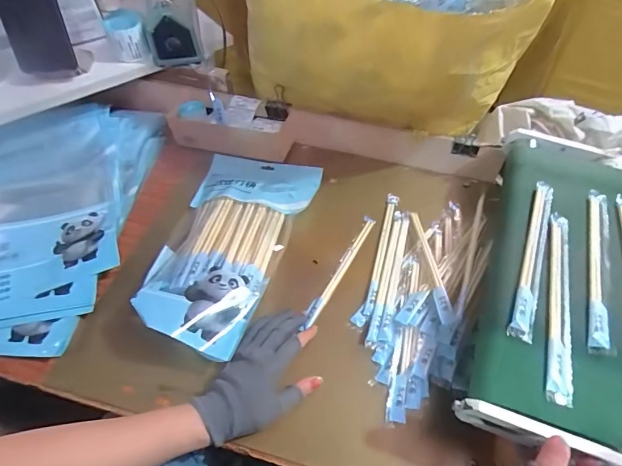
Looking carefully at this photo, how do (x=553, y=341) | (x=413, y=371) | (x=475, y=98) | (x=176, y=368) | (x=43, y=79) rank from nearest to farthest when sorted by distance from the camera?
(x=553, y=341), (x=413, y=371), (x=176, y=368), (x=475, y=98), (x=43, y=79)

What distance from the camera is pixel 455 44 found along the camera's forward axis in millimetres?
434

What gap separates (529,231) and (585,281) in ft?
0.262

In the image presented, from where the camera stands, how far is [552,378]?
0.349m

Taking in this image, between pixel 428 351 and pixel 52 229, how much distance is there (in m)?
0.551

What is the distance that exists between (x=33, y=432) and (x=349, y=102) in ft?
1.743

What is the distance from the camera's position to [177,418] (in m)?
0.412

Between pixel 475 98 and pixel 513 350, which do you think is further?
pixel 475 98

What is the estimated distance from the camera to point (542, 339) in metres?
0.373

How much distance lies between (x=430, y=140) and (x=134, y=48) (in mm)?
504

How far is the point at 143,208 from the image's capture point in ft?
2.116

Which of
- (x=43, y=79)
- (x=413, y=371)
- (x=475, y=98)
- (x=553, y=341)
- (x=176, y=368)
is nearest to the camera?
(x=553, y=341)

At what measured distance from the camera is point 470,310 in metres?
0.480

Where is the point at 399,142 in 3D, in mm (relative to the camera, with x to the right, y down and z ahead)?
(153, -157, 658)

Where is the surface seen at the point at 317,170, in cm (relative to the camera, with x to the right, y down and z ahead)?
(1.3, -10.1, 62.8)

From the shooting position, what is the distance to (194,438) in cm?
40.8

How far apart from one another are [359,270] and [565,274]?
27.4cm

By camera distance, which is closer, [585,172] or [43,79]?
[585,172]

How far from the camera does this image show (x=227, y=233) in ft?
1.829

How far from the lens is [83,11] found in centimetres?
67.5

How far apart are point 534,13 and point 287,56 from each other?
1.110 ft

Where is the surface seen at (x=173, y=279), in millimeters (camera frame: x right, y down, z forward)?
(-172, 59, 511)

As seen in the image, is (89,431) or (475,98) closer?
(89,431)
